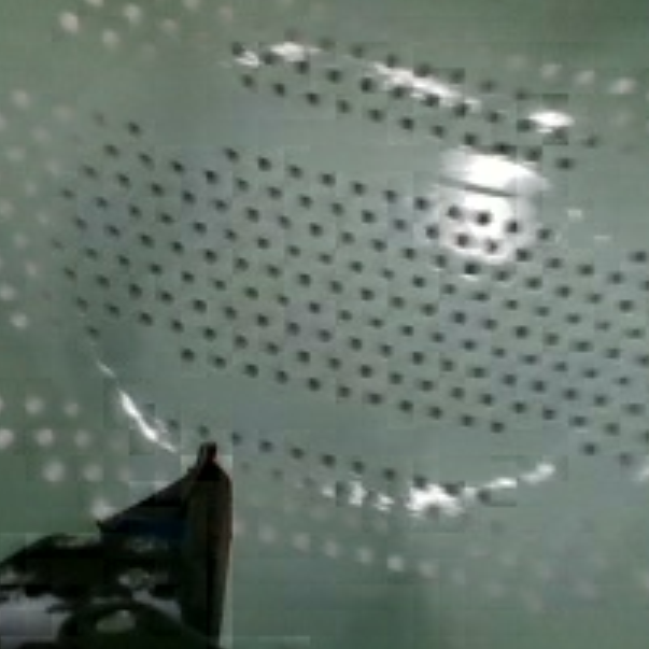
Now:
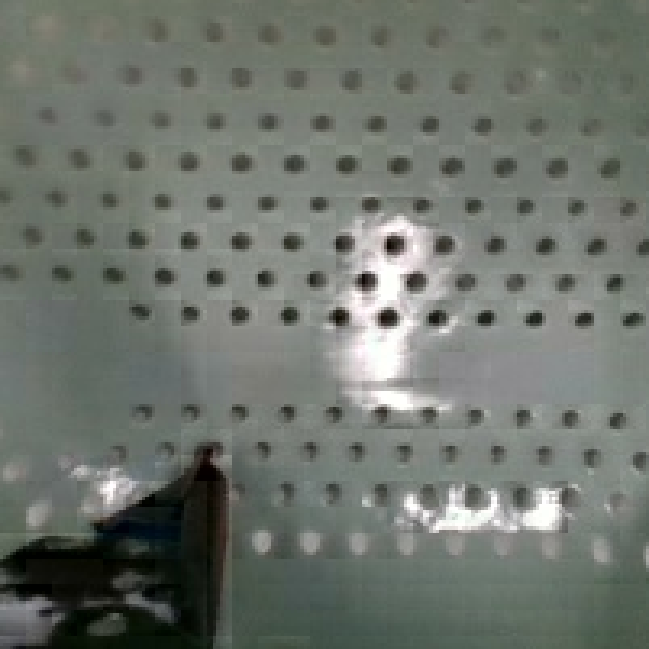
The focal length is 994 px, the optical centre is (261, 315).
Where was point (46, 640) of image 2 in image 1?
on the gripper
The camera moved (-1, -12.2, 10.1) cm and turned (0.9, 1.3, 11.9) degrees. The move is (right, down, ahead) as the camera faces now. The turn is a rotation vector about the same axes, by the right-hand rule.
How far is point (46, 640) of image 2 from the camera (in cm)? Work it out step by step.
Same point in image 1: it moves with the camera, so can't triangulate
Depth ≈ 10.5 cm
